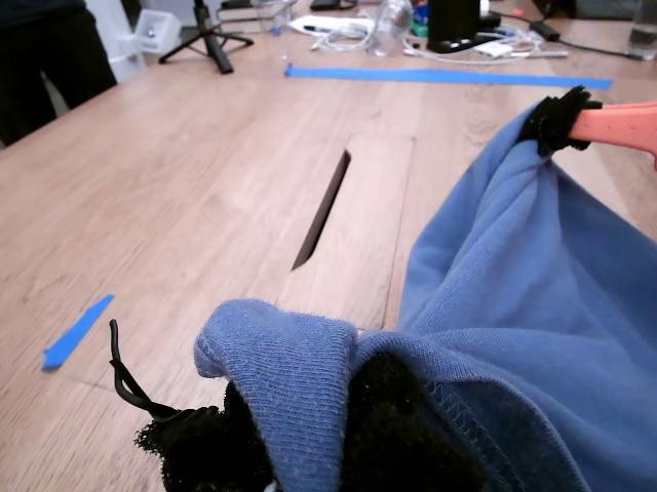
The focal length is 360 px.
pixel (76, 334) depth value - 255 mm
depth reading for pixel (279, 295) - 269 mm
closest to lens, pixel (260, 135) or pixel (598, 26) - pixel (260, 135)
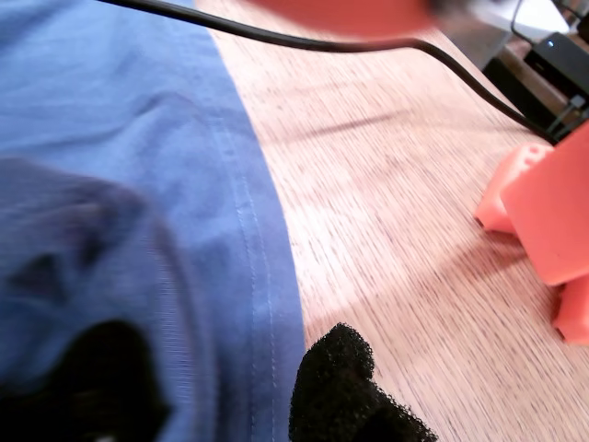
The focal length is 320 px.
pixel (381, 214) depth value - 143 mm
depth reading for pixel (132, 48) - 152 mm
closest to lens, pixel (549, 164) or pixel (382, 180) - pixel (549, 164)
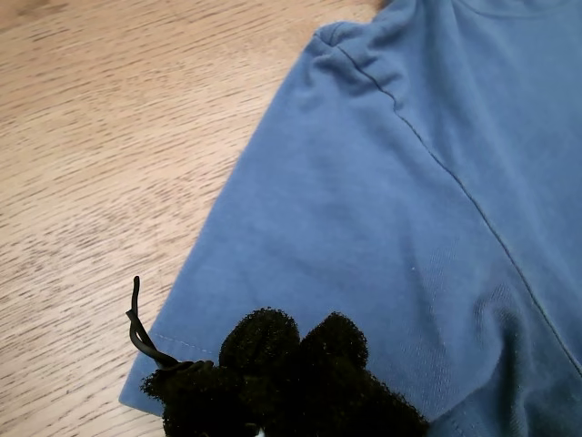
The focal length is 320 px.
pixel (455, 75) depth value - 177 mm
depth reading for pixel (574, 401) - 116 mm
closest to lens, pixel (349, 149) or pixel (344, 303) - pixel (344, 303)
